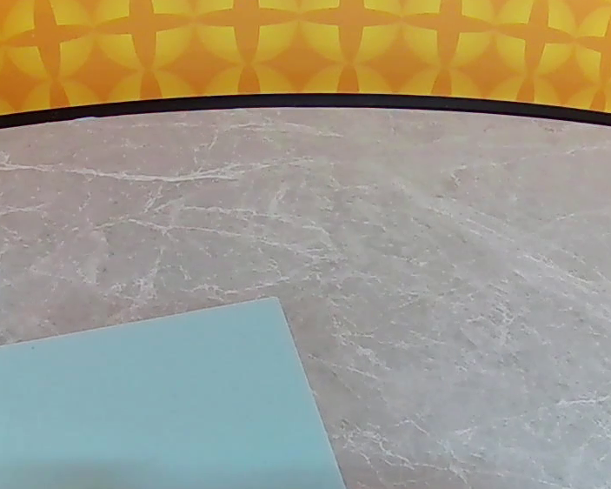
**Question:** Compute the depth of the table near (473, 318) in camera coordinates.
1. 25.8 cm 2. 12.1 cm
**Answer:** 1

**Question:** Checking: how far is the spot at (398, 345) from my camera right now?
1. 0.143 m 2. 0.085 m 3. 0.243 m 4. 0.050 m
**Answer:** 3

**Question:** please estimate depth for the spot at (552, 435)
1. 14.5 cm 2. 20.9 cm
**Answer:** 2

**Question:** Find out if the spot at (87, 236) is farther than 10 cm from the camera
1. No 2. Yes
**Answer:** 2

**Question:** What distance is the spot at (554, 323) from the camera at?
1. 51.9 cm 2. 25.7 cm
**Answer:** 2

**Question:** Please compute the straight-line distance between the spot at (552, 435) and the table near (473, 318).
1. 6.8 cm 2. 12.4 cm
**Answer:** 1

